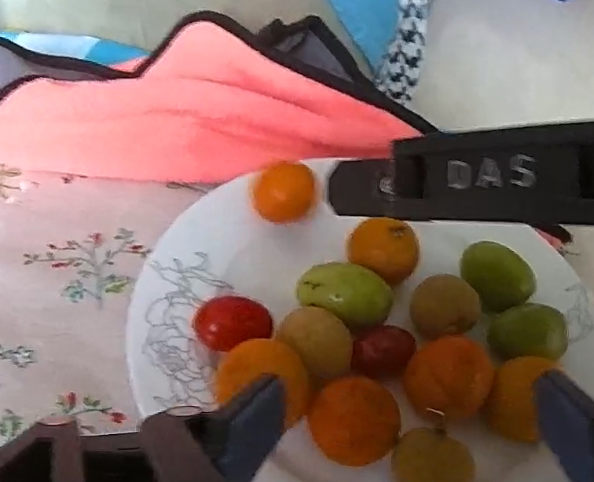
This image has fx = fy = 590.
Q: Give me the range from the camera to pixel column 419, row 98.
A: I'd estimate 96.8 centimeters.
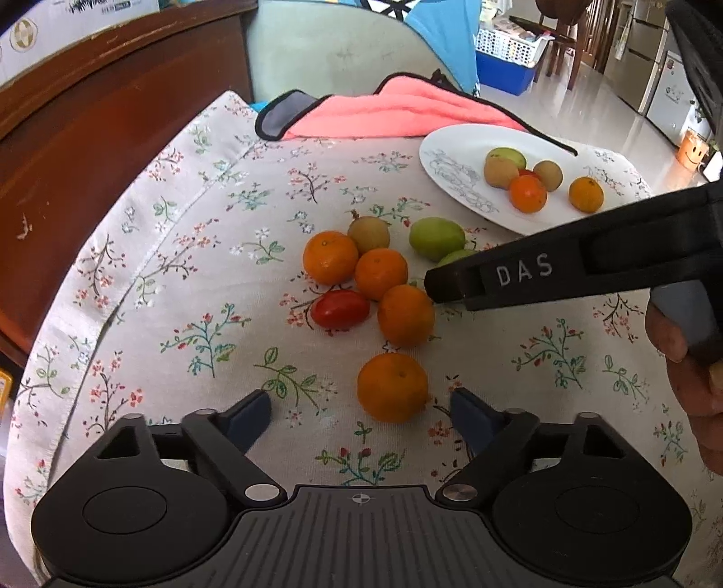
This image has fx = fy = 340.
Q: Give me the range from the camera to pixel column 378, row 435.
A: I'd estimate 15.3 centimeters.
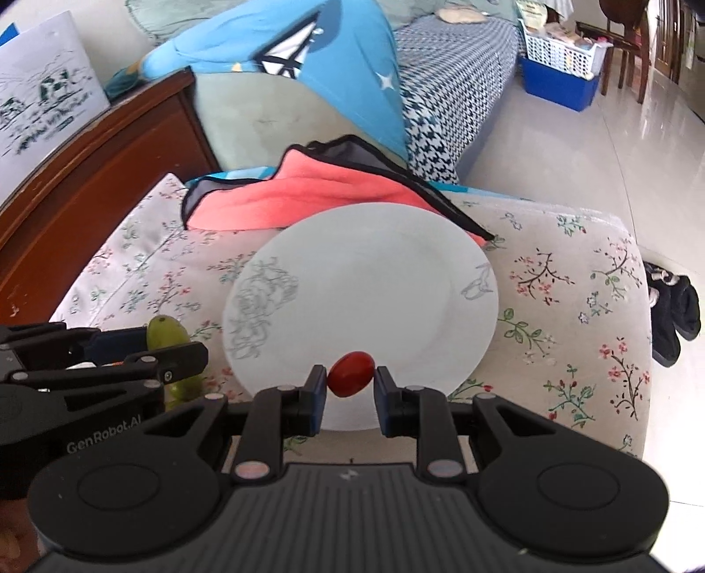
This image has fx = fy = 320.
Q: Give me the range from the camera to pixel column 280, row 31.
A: I'd estimate 26.5 centimeters.
